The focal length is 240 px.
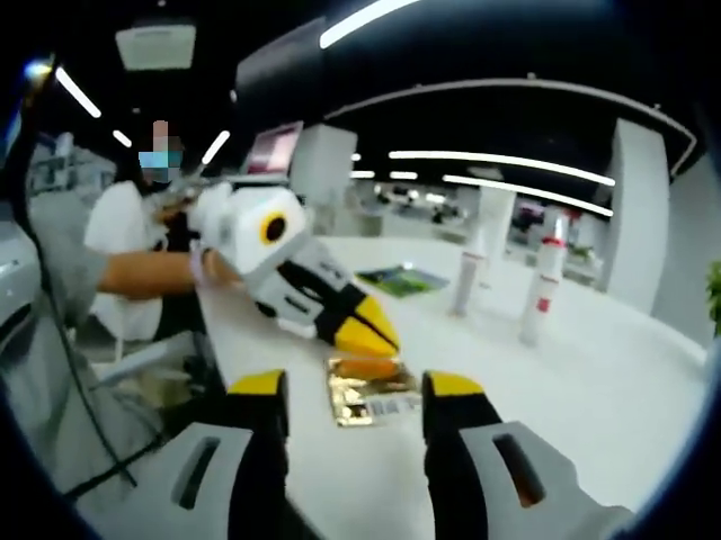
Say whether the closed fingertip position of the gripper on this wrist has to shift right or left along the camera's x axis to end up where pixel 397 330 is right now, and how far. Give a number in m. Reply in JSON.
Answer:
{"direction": "right", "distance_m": 0.032}

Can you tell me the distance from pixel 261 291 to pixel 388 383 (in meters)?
0.128

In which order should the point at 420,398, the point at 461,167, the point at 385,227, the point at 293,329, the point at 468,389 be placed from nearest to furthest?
the point at 468,389, the point at 420,398, the point at 293,329, the point at 385,227, the point at 461,167

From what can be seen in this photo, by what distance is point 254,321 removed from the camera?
22.9cm

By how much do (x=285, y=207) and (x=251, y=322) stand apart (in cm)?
12.5

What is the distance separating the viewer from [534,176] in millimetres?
3550

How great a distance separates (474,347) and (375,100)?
13.053 ft

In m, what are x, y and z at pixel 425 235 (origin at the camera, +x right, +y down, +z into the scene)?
(0.864, -0.442, 2.968)

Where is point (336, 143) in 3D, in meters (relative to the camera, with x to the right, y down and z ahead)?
(-0.415, -2.445, 4.145)

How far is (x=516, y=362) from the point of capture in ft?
0.663

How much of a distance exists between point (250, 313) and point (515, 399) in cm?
27.6

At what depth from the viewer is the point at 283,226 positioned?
0.182 meters

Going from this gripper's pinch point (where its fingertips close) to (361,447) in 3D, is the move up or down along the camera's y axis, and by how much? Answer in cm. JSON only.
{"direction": "down", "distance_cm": 4.8}

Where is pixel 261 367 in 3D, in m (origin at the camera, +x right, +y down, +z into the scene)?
(-0.075, 0.076, 0.166)

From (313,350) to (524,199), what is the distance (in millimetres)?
5217

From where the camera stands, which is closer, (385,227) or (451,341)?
(451,341)

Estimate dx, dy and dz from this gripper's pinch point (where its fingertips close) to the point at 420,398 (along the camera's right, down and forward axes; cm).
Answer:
(3.5, 4.0, 2.7)

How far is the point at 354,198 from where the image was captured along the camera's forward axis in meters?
4.313

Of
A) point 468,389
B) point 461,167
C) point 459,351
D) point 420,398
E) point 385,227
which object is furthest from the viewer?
point 461,167

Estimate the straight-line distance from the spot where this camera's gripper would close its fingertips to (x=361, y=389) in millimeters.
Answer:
44

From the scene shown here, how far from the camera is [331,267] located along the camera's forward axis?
21.5 cm

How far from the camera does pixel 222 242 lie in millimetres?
165

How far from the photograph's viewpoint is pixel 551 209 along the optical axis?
3515mm

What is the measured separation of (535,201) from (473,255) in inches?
199.15

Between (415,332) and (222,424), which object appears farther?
(415,332)

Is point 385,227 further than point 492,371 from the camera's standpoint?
Yes

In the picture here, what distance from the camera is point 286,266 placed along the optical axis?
0.214 metres
